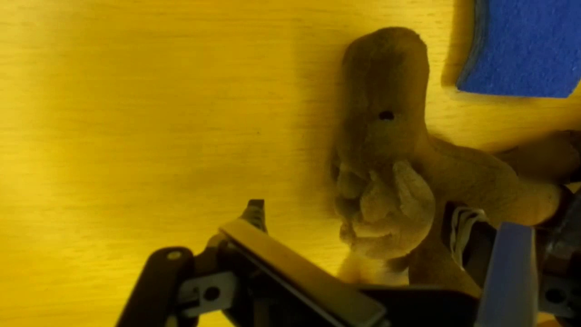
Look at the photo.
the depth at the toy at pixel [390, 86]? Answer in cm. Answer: approx. 14.4 cm
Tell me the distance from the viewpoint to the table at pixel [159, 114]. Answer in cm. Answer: approx. 18.8 cm
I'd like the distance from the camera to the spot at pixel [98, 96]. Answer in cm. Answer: approx. 18.1 cm
